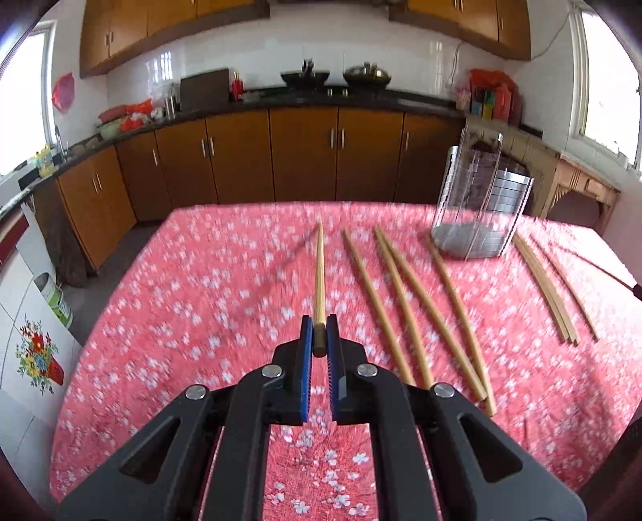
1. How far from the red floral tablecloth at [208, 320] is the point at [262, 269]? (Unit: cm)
9.0
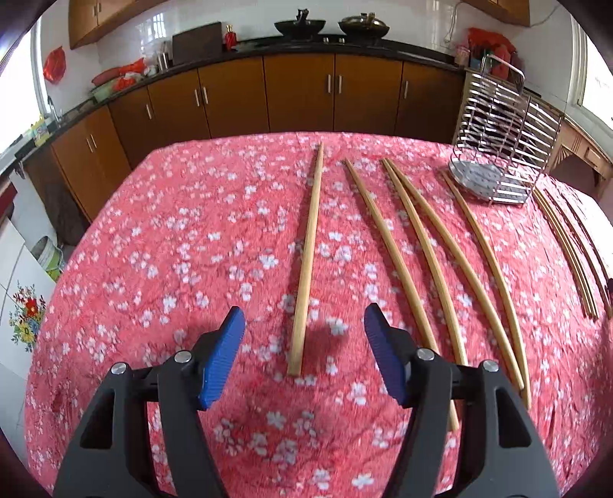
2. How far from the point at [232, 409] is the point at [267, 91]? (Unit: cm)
137.3
